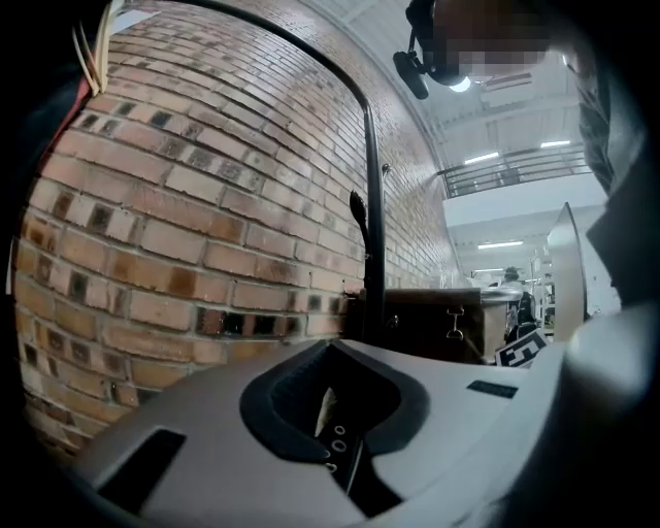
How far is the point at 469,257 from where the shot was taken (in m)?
4.093

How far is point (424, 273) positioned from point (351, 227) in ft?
3.138

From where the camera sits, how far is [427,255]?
1.280 meters

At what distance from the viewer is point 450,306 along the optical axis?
24.4 cm

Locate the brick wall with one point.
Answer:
(186,228)

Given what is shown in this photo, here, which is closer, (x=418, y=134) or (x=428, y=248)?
(x=428, y=248)

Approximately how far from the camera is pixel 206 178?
243 mm

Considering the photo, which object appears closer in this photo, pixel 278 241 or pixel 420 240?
pixel 278 241

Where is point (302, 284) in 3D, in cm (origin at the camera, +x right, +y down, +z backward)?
(-7.1, 5.3, -38.5)

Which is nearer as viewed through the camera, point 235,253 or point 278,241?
point 235,253

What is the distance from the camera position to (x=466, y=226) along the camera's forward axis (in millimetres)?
2577

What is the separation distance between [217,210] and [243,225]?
0.202ft

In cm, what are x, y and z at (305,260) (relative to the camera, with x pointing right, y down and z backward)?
(-6.5, -0.7, -39.8)

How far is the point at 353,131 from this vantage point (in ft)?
2.042

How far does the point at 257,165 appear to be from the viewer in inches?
12.52

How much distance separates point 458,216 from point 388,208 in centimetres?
306.5

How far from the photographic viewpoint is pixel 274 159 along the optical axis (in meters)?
0.350

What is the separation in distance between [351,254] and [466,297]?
35.9 cm
